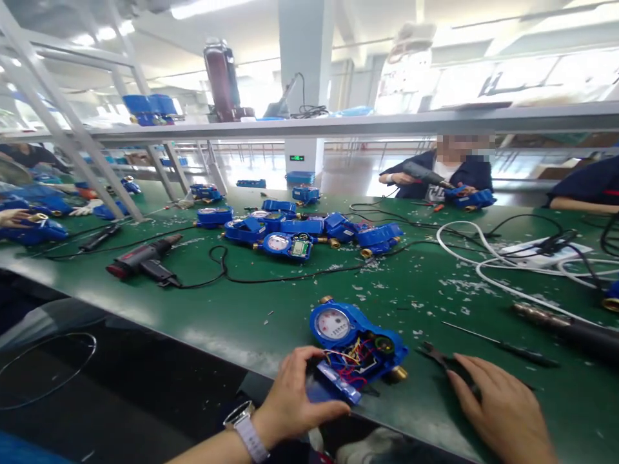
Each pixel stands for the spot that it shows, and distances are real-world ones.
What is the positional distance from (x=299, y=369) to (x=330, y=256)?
410 millimetres

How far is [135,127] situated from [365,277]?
0.957 meters

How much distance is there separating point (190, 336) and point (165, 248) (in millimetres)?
392

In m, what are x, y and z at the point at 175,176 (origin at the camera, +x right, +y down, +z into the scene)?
(-0.719, -0.397, 1.006)

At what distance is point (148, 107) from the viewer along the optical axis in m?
0.574

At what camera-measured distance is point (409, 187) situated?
1234mm

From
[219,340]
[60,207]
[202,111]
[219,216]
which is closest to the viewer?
[219,340]

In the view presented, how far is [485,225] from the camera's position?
91.2 centimetres

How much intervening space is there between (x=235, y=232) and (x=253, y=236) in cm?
7.5

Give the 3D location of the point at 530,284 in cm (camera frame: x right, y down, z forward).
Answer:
(57.2, 18.3, 59.1)

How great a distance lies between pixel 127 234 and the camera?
758 mm

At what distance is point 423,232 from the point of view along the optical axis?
32.62 inches

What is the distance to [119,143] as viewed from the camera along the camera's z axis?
78.1 centimetres

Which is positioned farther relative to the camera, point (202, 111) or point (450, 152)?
point (450, 152)

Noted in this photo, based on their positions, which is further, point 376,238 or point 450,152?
point 450,152

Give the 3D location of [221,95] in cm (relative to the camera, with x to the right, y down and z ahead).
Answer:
(-23.8, -49.0, 52.9)

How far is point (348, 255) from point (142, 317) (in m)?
0.580

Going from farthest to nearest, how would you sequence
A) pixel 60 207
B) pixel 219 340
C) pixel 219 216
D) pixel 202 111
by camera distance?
pixel 60 207 → pixel 219 216 → pixel 202 111 → pixel 219 340

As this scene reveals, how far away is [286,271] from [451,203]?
38.96 inches

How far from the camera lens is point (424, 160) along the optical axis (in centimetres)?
119.7

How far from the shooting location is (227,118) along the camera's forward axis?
1.804 ft

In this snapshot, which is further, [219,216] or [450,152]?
[450,152]

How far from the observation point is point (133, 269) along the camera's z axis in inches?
20.05
